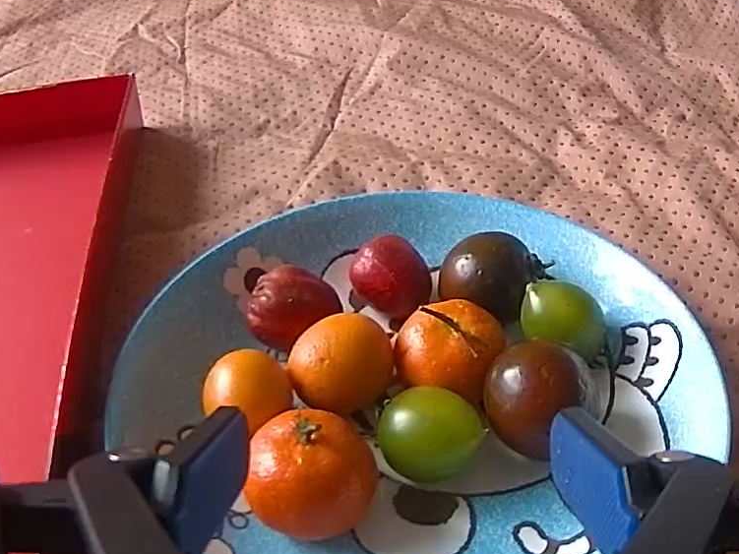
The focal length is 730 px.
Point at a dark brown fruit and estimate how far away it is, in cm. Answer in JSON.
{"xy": [538, 378], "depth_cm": 21.6}
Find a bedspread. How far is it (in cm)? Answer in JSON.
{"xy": [577, 72], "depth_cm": 40.6}
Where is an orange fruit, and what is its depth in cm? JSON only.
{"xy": [309, 462], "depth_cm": 19.6}
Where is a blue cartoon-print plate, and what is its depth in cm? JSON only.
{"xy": [489, 542], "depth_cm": 20.9}
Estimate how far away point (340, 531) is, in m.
0.203
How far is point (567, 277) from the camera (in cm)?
28.4
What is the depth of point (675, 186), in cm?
31.9
